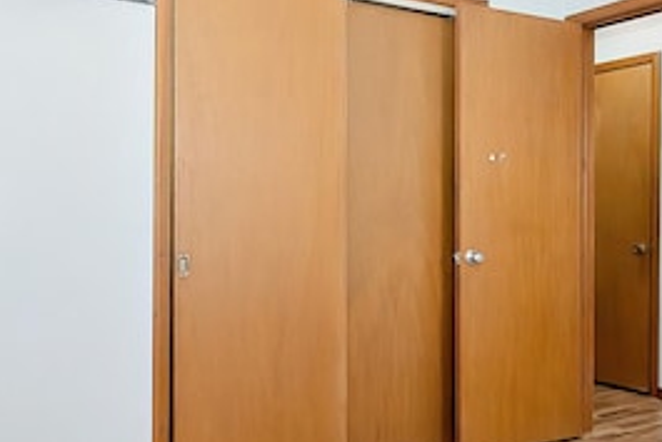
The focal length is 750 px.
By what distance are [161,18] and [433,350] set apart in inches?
76.8

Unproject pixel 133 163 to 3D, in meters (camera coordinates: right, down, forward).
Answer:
(-0.73, -0.21, 2.77)

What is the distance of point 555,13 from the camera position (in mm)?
4014

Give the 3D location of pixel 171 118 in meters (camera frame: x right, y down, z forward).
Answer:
(-0.60, -0.38, 2.84)

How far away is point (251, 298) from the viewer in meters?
2.99

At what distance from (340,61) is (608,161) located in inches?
107

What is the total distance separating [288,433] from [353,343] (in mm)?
518

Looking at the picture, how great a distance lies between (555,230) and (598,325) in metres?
1.71

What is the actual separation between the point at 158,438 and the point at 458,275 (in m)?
1.54

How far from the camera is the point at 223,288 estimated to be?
2933 millimetres

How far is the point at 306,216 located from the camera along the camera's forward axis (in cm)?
313

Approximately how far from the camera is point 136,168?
9.09 feet

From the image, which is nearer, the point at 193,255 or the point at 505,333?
the point at 193,255

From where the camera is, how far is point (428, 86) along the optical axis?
3.64 metres

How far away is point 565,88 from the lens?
3.89m

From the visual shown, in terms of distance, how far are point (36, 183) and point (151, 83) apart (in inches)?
22.1

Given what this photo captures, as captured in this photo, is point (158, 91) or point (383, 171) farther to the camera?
point (383, 171)

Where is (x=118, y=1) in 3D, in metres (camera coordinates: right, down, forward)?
(-0.77, -0.79, 2.74)

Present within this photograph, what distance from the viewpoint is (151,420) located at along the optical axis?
109 inches

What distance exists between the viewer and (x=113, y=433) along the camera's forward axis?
2.71 meters
